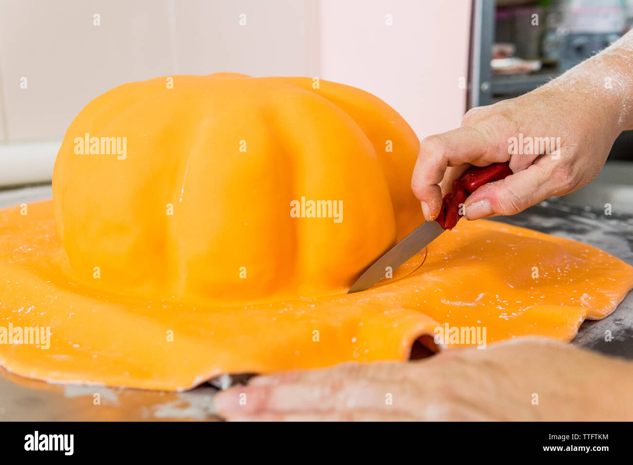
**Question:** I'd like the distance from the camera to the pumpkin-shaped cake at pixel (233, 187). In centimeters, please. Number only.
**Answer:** 53.8

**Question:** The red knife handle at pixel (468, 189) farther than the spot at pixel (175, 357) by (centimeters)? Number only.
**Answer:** 8.9

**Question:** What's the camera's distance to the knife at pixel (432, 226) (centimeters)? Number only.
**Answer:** 58.5

